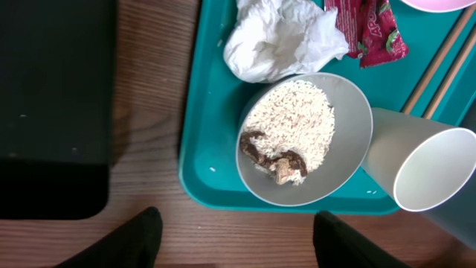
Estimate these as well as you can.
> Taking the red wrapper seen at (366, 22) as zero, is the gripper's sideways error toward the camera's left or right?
left
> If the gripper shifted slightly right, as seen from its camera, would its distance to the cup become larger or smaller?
smaller
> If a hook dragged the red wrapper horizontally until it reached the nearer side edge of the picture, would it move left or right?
right
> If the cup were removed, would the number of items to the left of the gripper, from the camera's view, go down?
no
